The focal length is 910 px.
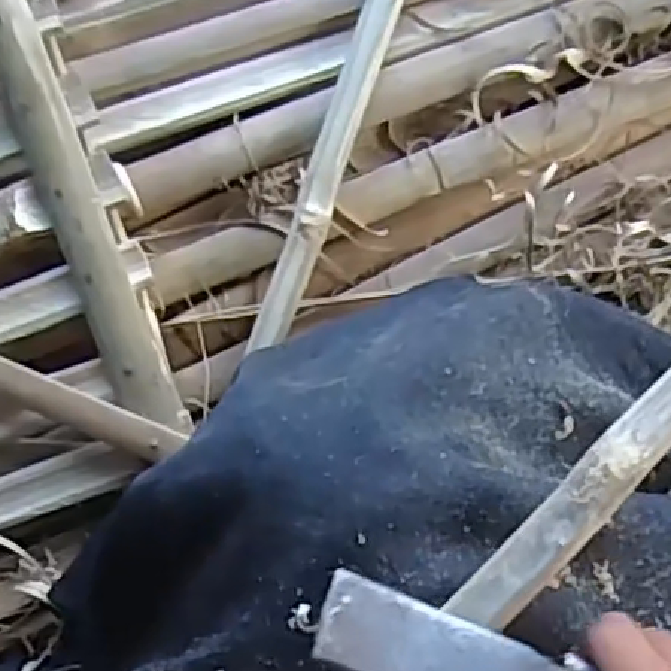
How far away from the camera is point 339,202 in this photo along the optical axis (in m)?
0.542

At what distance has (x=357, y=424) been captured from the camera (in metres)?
0.363

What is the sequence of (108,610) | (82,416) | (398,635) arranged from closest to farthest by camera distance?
(398,635) → (108,610) → (82,416)

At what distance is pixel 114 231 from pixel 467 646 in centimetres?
33.2

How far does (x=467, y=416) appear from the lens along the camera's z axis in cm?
40.1

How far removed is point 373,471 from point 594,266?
244 mm

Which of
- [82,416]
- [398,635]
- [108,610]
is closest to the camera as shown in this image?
[398,635]

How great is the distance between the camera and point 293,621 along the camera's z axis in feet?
1.104

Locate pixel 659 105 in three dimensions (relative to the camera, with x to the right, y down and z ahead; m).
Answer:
(0.192, -0.136, 0.543)

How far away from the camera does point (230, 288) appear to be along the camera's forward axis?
1.844 ft

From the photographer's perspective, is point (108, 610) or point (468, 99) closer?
point (108, 610)

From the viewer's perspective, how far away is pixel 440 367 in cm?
39.8

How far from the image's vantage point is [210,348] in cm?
56.3

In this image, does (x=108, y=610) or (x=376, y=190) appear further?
(x=376, y=190)

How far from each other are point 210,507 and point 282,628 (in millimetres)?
61

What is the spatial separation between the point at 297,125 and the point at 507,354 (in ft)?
0.691

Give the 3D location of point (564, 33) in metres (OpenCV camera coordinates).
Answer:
(0.133, -0.174, 0.537)

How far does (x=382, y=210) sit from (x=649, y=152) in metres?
0.162

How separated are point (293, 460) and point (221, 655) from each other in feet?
0.263

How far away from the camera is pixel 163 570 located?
398mm

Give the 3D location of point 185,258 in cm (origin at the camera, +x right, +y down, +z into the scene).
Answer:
(-8.8, -4.5, 55.3)

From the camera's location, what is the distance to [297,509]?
1.152 feet

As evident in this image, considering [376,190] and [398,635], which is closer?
[398,635]
